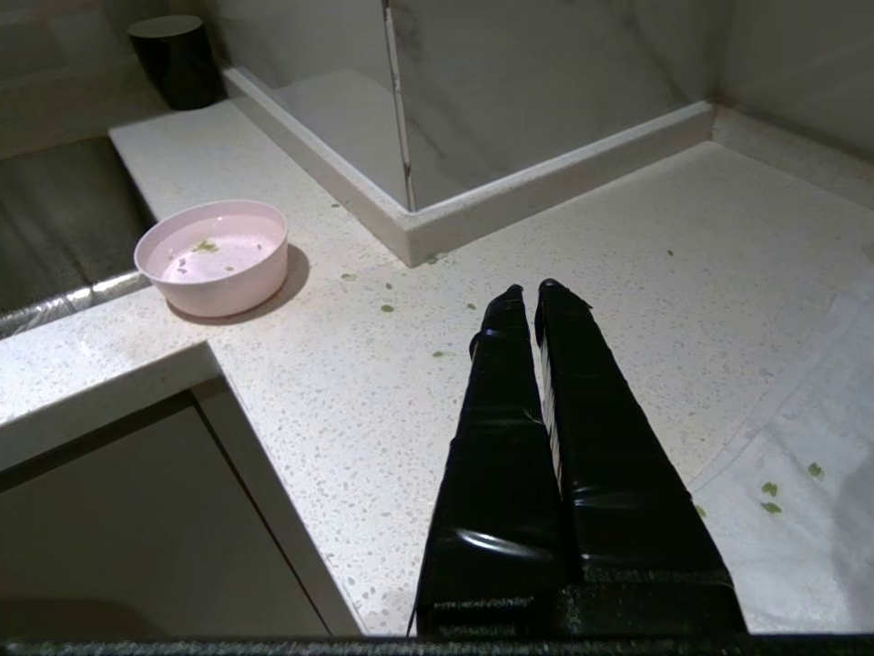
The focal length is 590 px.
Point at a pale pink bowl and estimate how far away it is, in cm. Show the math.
Position in the image: (210, 253)
Edges: (134, 258), (286, 258)
Size in the image = 286 - 134 = 152 px
Actual size ~ 12.8 cm
Distance = focal length * actual size / size in the image = 590 * 12.8 / 152 = 49.7 cm
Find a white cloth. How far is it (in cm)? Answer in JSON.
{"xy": [866, 411], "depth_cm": 39.1}
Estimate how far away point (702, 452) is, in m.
0.38
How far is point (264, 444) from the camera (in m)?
0.39
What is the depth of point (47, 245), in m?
0.79
